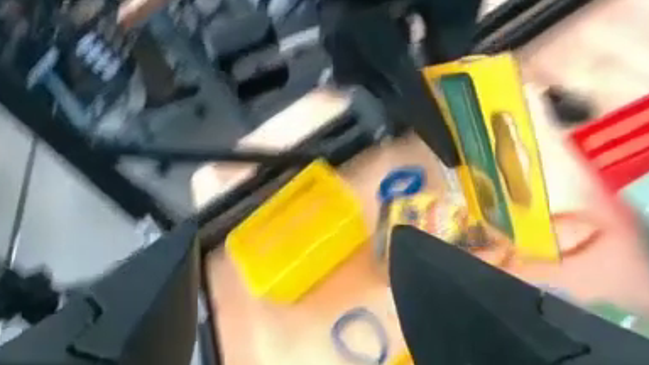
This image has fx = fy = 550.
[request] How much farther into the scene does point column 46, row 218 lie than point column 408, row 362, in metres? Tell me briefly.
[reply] Something like 2.37 meters.
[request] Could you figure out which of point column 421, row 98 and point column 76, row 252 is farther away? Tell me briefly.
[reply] The more distant is point column 76, row 252.
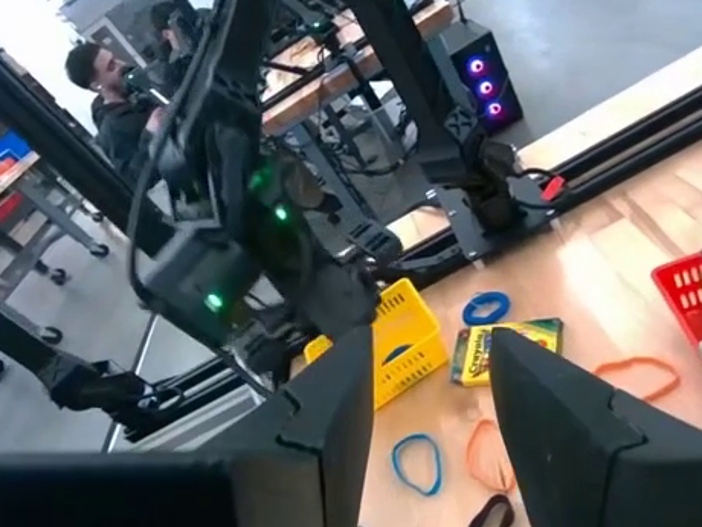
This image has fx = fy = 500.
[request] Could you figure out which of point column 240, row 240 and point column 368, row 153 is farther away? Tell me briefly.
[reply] The more distant is point column 368, row 153.
